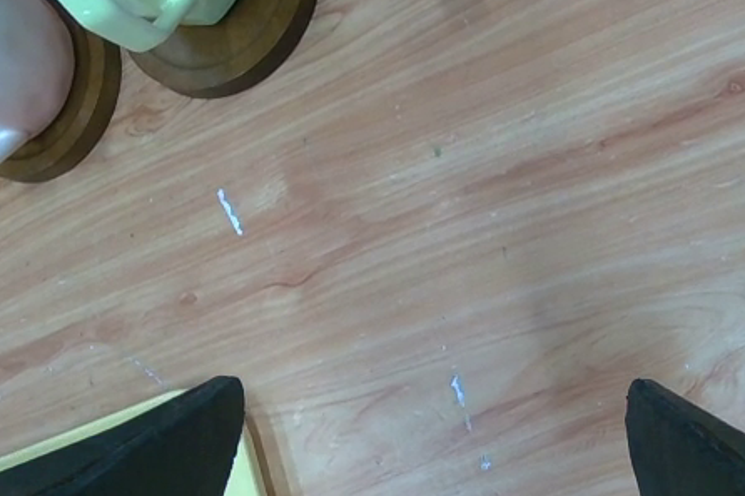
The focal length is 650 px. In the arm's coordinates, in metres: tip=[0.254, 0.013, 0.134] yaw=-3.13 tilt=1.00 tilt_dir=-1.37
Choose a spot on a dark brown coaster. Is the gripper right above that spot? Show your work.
Dark brown coaster: pixel (217, 60)
Going straight down, the gripper lands at: (528, 388)
Error right in the picture ≈ -0.146 m
Error up in the picture ≈ 0.155 m
Picture right, in the arm's axes = (cos(yaw), sin(yaw)) = (cos(-3.13), sin(-3.13)) = (-1.000, -0.012)
Picture up, in the arm's axes = (-sin(yaw), cos(yaw)) = (0.012, -1.000)
Move = error right * picture right + error up * picture up = -0.146 * (-1.000, -0.012) + 0.155 * (0.012, -1.000) = (0.148, -0.153) m
Goal = tip + move = (0.254, 0.013) + (0.148, -0.153) = (0.402, -0.140) m
Distance to move = sqrt(0.148^2 + (-0.153)^2) = 0.213 m
Lined up (within 0.02 m)? 0.213 >= 0.02, so no
